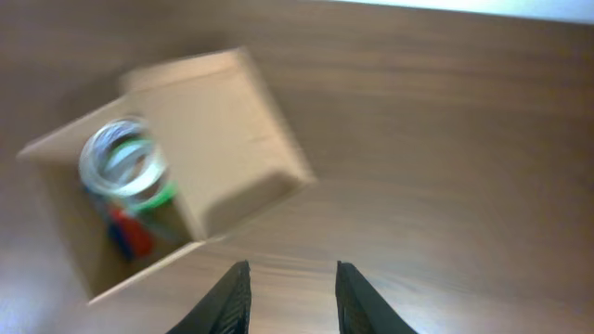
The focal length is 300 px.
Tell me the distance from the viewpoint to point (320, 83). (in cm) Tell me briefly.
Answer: The camera is 45.0 centimetres from point (320, 83).
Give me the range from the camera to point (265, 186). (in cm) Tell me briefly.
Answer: It's 39.0 centimetres away.
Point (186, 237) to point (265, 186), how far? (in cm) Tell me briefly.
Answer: Somewhere around 14.1 centimetres.
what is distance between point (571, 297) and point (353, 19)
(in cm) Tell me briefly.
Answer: I get 50.1 centimetres.
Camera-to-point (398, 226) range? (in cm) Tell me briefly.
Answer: The camera is 42.2 centimetres from point (398, 226).
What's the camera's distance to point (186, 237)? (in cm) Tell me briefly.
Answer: It's roughly 42.2 centimetres from the lens.
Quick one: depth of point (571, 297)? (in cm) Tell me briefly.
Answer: The camera is 41.0 centimetres from point (571, 297).
